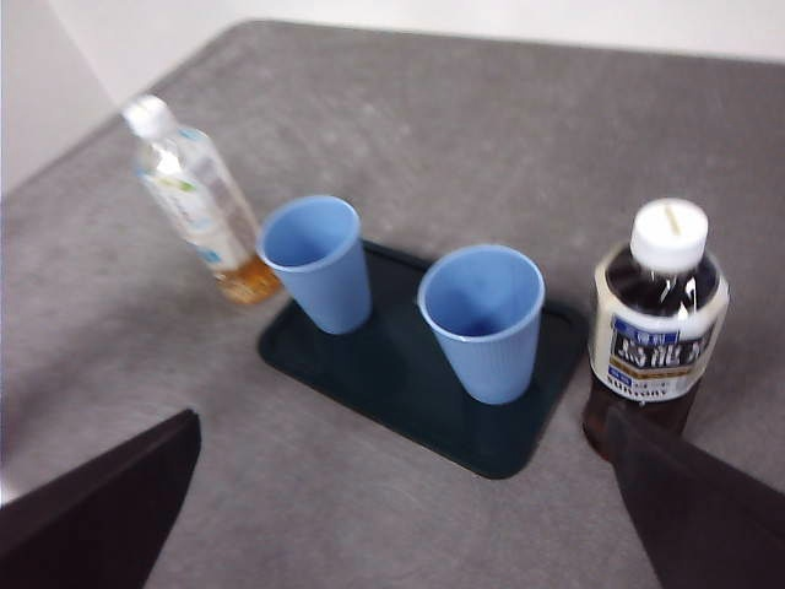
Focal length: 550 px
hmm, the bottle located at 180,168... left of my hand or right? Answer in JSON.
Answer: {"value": "left"}
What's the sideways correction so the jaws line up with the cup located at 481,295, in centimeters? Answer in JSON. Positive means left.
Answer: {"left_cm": -6.0}
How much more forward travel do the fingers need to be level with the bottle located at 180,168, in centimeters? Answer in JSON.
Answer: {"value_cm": 33.6}
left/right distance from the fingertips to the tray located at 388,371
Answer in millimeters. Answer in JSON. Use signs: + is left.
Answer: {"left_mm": 12}
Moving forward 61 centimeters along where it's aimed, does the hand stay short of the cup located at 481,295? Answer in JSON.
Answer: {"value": false}
